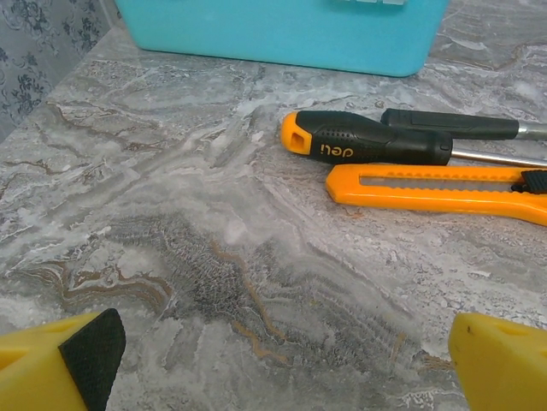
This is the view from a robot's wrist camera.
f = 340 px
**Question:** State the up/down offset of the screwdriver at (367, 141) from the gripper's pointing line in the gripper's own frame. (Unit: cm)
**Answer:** up by 2.3 cm

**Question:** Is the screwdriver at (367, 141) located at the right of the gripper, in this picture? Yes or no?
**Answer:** yes

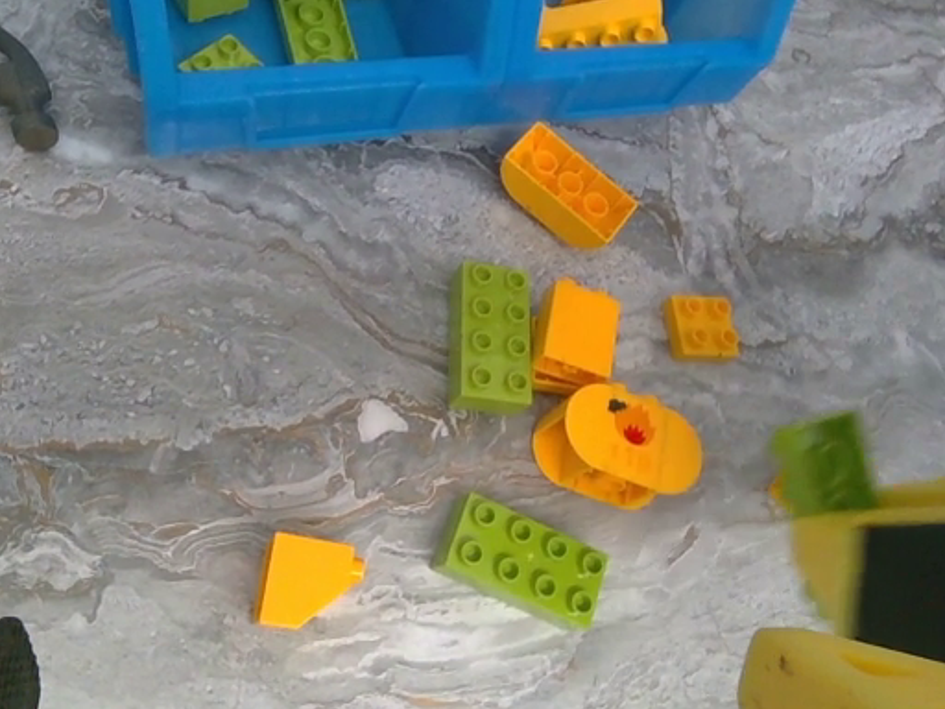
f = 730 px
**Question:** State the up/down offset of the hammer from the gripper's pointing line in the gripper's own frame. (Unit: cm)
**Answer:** up by 6.1 cm

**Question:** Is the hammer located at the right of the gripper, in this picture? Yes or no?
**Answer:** no

